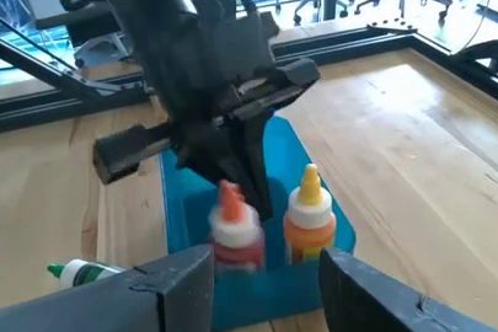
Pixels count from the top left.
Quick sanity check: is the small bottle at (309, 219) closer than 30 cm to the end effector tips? Yes
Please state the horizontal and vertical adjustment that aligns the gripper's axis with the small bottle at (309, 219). 3.6 cm to the right, then 4.7 cm down
